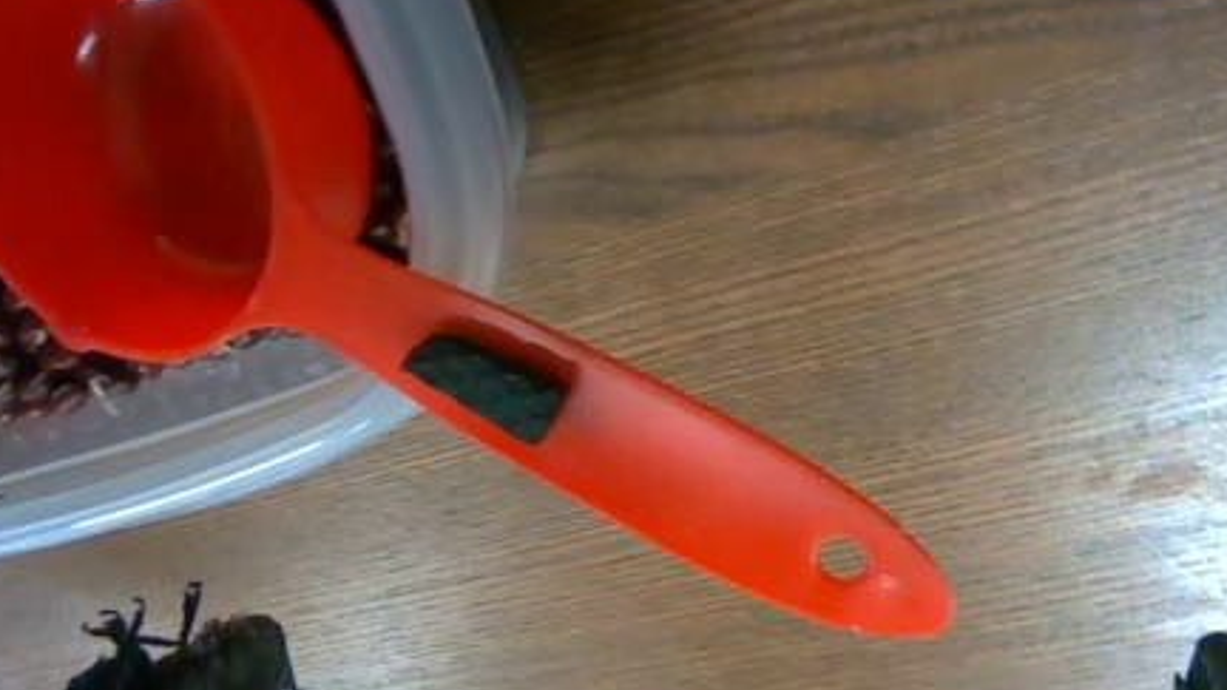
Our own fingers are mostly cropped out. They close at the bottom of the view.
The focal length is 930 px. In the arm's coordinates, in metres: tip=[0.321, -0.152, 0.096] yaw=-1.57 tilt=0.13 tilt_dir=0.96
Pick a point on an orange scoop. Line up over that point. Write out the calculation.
Orange scoop: at (143, 112)
Where the gripper would land: (763, 556)
Gap right in the picture ≈ -0.096 m
Gap up in the picture ≈ 0.049 m
Picture right, in the arm's axes = (cos(yaw), sin(yaw)) = (cos(-1.57), sin(-1.57)) = (0.001, -1.000)
Picture up, in the arm's axes = (-sin(yaw), cos(yaw)) = (1.000, 0.001)
Move = gap right × picture right + gap up × picture up = -0.096 × (0.001, -1.000) + 0.049 × (1.000, 0.001) = (0.049, 0.096) m
New position = tip + move = (0.321, -0.152) + (0.049, 0.096) = (0.370, -0.056) m
Distance to move = √(0.049² + 0.096²) = 0.108 m
Lined up before the move (within 0.02 m)? 0.108 ≥ 0.02, so no
